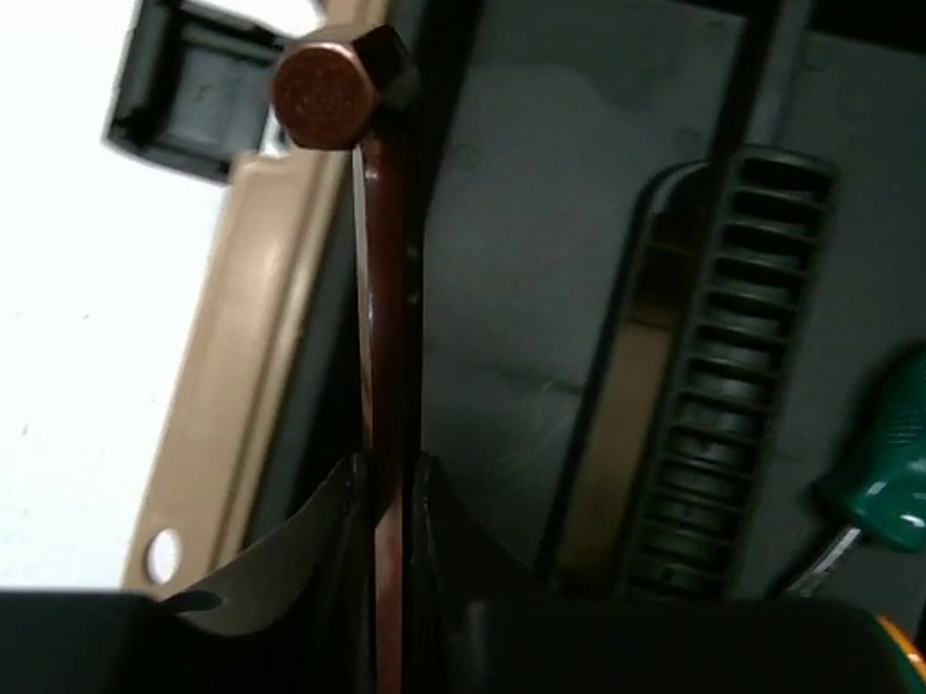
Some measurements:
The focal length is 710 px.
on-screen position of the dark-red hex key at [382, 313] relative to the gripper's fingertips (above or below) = above
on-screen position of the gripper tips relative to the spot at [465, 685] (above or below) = above
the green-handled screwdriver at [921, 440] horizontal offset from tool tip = right: 13.7cm
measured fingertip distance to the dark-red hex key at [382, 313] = 4.6cm
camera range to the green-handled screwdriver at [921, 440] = 18.4cm
